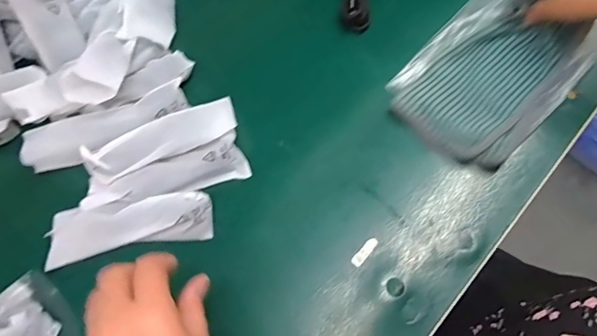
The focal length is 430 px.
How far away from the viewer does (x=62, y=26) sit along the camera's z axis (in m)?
0.479

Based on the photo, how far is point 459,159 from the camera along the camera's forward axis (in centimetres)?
40.7

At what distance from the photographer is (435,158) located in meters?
0.413

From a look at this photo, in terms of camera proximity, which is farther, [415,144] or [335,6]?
[335,6]

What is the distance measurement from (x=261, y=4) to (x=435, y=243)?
1.145 ft

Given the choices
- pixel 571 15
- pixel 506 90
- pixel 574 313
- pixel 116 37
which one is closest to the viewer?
pixel 574 313

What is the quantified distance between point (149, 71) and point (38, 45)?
117 mm

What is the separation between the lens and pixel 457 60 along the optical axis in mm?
434

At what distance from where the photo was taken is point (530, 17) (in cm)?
40.7

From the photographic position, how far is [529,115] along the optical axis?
1.355 ft

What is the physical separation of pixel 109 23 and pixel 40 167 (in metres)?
0.162

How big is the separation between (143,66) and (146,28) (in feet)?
0.130

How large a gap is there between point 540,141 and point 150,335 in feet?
1.230

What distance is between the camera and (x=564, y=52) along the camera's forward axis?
0.409m

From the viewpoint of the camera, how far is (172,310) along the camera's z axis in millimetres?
289

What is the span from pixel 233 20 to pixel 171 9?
0.237ft

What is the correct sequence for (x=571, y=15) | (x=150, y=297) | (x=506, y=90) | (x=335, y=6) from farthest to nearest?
1. (x=335, y=6)
2. (x=506, y=90)
3. (x=571, y=15)
4. (x=150, y=297)

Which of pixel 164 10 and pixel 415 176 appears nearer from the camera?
pixel 415 176

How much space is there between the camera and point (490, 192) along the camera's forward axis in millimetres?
397

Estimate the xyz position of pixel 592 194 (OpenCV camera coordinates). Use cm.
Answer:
(78.4, 7.0, 108.8)

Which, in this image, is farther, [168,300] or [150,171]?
[150,171]

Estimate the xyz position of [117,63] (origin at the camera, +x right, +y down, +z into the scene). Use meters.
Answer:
(-0.173, -0.104, 0.432)

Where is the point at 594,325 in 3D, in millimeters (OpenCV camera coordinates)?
(162, 85, 229)
